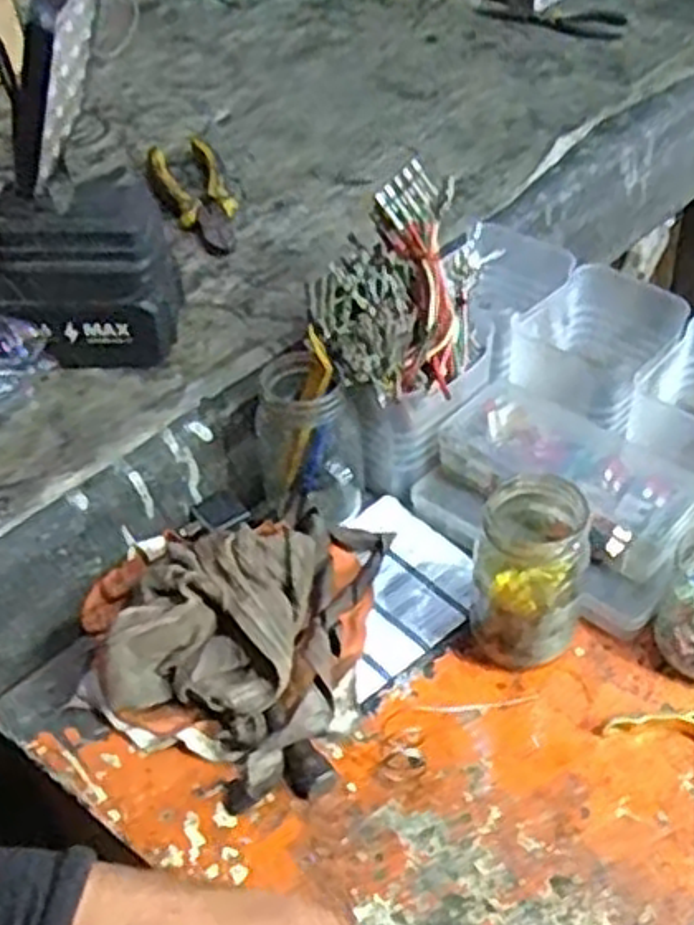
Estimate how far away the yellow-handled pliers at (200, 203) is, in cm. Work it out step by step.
Edge pixels: (184, 152), (228, 255)
Real span across the line of sight ≈ 8.6 cm
Apparent span = √((228 − 184)² + (255 − 152)²) = 112 px
Focal length ≈ 990 px
Depth = focal length × real span ÷ apparent span = 990 × 8.6 ÷ 112 = 76.0 cm
